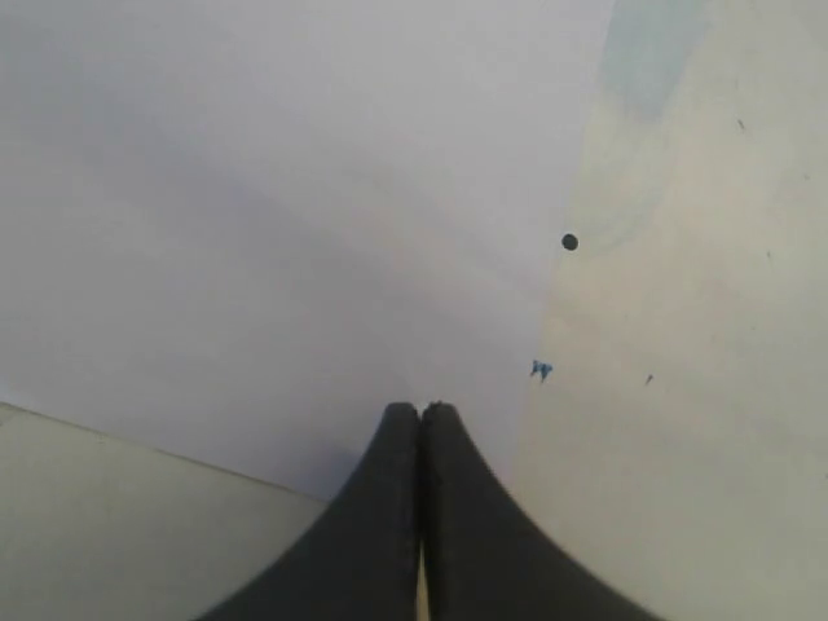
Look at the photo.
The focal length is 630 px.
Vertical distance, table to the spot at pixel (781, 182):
0 inches
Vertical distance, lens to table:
5 inches
